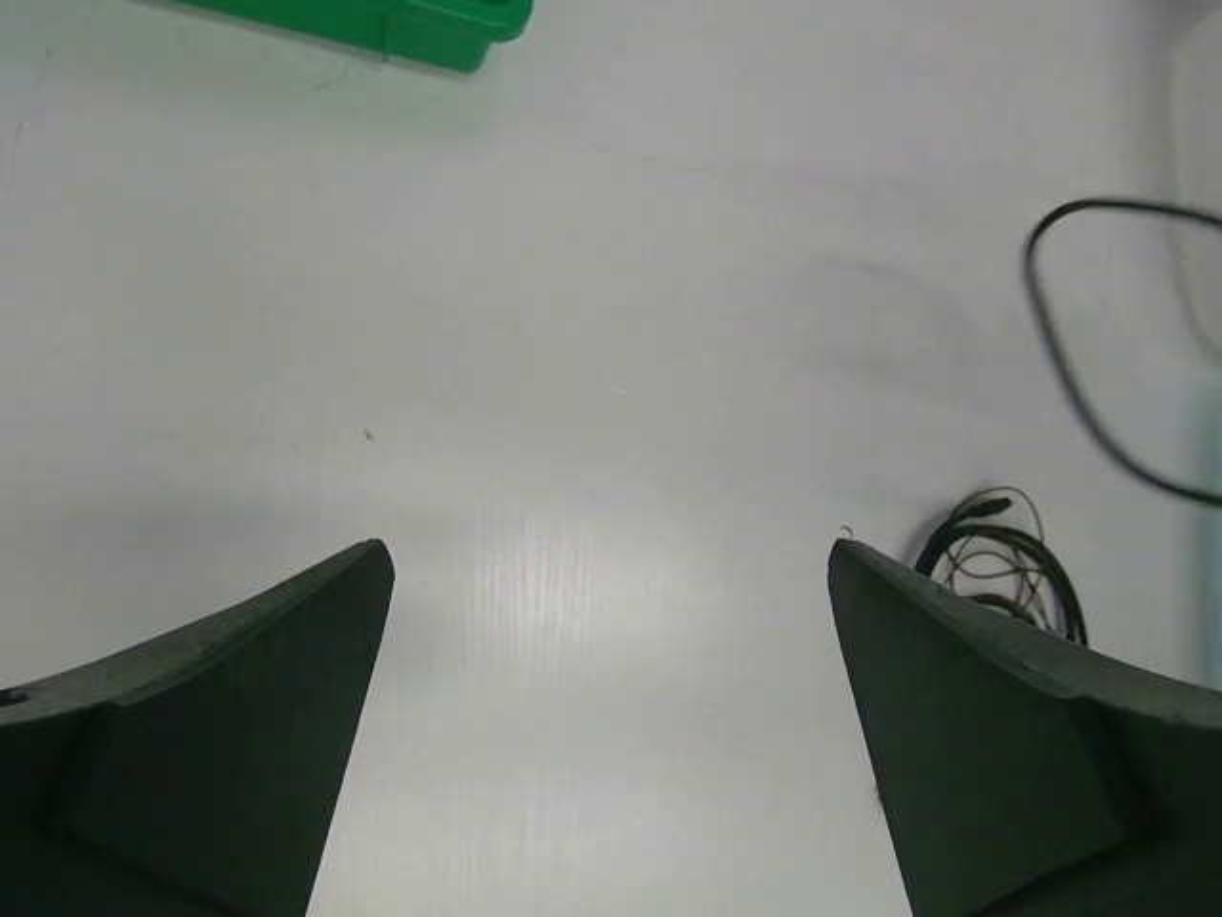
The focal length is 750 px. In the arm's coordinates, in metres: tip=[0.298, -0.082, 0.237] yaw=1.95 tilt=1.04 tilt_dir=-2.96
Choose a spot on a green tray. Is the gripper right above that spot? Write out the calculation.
Green tray: pixel (447, 33)
Spot straight below the gripper: (433, 565)
Error right in the image: about -0.006 m
Error up in the image: about 0.256 m
Image right, in the arm's axes = (cos(yaw), sin(yaw)) = (cos(1.95), sin(1.95)) = (-0.370, 0.929)
Image up, in the arm's axes = (-sin(yaw), cos(yaw)) = (-0.929, -0.370)
Move = error right * image right + error up * image up = -0.006 * (-0.370, 0.929) + 0.256 * (-0.929, -0.370) = (-0.236, -0.100) m
New position = tip + move = (0.298, -0.082) + (-0.236, -0.100) = (0.062, -0.182) m
Length of the move = sqrt((-0.236)^2 + (-0.100)^2) = 0.256 m
Lined up (within 0.02 m)? 0.256 >= 0.02, so no
